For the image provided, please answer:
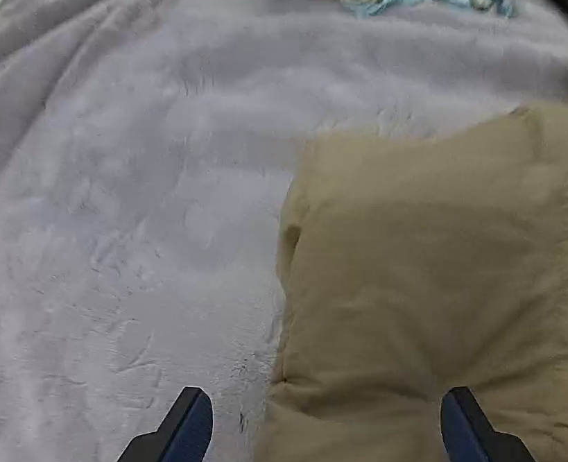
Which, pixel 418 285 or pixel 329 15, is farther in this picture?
pixel 329 15

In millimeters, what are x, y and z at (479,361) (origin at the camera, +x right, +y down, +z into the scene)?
(62, 40, 122)

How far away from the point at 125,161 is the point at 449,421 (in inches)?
9.29

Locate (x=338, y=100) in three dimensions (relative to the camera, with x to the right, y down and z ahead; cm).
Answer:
(3.1, -7.8, 24.7)

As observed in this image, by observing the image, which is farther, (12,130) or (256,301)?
(12,130)

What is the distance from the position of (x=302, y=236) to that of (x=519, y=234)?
0.07 m

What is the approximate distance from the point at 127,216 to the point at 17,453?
0.447 feet

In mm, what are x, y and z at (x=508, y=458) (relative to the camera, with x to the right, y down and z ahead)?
(45, 45, 70)

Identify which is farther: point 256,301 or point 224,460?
point 256,301

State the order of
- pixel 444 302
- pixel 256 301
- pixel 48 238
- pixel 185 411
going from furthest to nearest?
1. pixel 48 238
2. pixel 256 301
3. pixel 444 302
4. pixel 185 411

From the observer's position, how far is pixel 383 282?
0.422 ft

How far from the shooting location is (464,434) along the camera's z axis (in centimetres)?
8.4

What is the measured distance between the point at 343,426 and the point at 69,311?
0.481ft

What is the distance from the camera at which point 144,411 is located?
6.11 inches

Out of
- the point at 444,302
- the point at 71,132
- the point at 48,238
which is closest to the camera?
the point at 444,302

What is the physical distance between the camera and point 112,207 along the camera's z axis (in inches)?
9.26

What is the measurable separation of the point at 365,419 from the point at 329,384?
0.01m

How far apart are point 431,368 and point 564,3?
1.346 ft

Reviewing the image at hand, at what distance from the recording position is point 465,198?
5.51 inches

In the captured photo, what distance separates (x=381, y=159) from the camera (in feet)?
0.49

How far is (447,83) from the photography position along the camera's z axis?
249 mm

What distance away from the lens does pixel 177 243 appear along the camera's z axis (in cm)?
20.9

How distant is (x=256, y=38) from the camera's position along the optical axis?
1.000 ft
